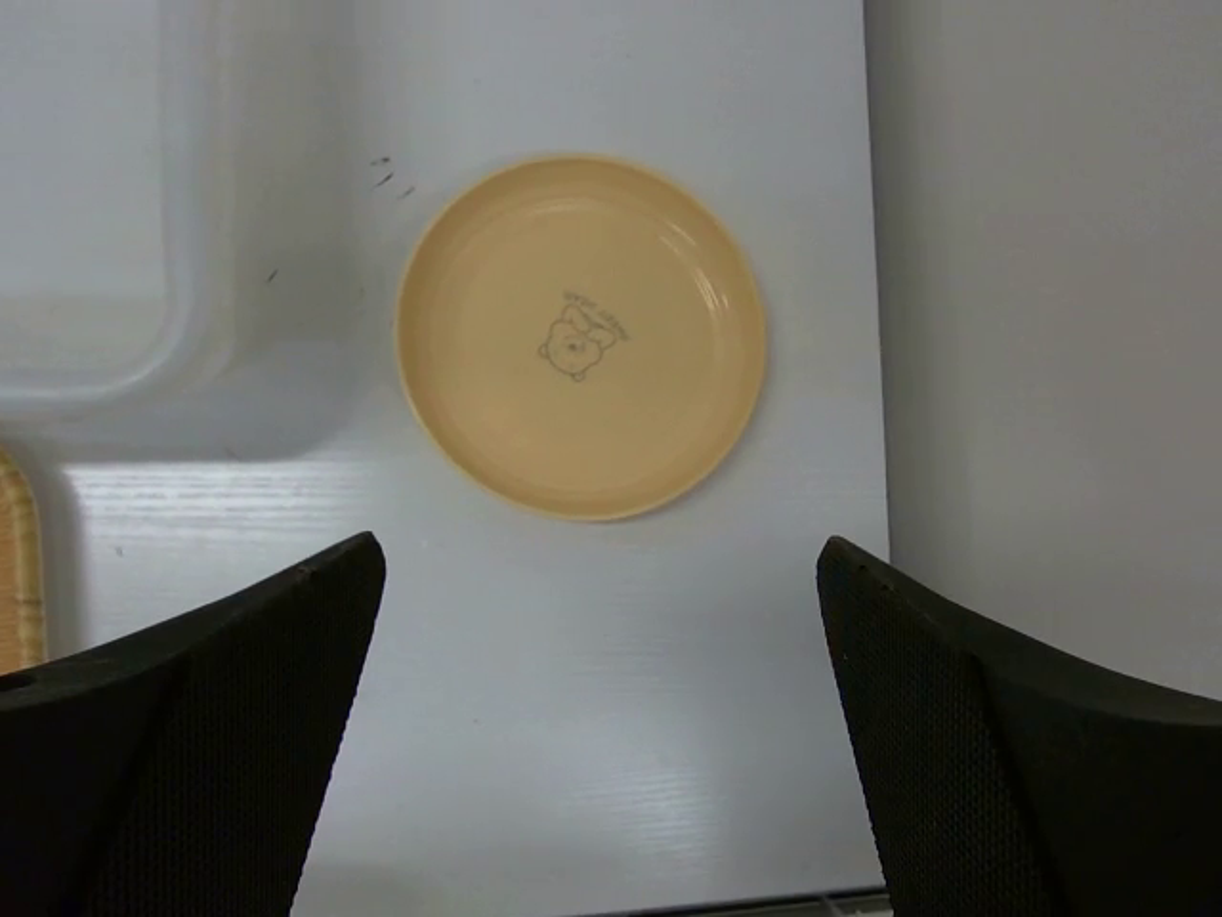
Query: is the round plate at column 583, row 333 thinner than 20in across
Reply YES or NO.
Result: YES.
Query: Could you work out the distance between the round plate at column 583, row 333 and the woven tan plate at column 23, row 644? Measure in inches.
Result: 12.2in.
Query: Tell me how far into the scene the round plate at column 583, row 333 sits, measured from the camera. Measure in inches.
Result: 16.6in.
